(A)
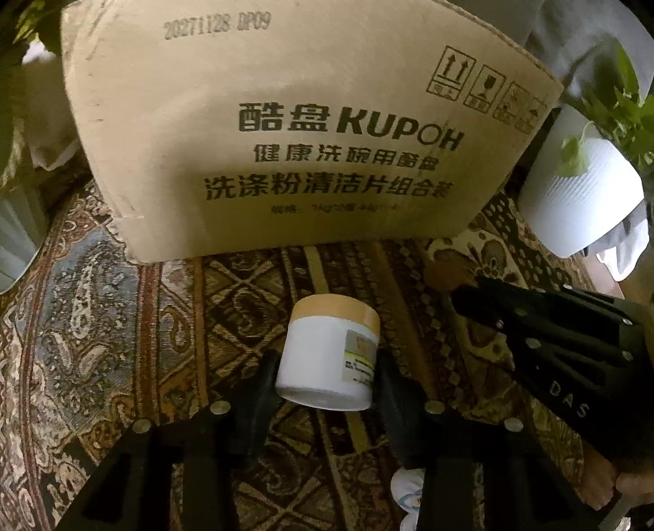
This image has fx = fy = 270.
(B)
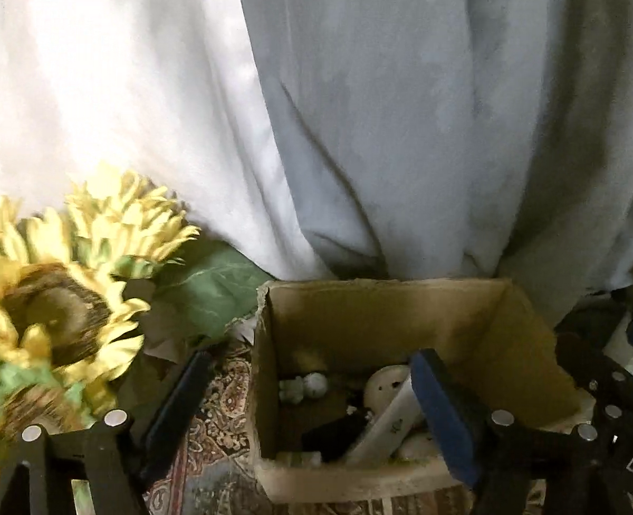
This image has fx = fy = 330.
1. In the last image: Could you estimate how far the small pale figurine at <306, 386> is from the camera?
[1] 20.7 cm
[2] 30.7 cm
2
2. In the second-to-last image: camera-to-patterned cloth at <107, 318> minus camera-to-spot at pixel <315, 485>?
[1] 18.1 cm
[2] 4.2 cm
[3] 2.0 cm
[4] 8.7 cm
3
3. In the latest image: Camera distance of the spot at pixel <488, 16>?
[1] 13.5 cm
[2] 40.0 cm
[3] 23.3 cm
1
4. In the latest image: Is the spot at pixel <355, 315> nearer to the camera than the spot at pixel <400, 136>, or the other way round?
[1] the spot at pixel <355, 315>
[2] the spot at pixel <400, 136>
2
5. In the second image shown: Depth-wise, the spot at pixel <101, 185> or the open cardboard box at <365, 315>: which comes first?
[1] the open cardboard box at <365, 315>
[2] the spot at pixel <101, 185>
2
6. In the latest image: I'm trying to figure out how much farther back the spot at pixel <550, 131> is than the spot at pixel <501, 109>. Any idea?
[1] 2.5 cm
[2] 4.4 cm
2
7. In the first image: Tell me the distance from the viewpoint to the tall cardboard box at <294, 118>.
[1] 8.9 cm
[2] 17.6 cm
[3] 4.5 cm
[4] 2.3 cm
1
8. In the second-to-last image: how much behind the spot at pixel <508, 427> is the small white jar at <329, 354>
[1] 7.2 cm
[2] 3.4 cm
2
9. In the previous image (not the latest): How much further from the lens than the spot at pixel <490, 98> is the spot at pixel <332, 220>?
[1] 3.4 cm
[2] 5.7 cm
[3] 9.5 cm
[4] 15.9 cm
2
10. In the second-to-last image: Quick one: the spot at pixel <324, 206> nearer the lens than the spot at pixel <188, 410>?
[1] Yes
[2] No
2
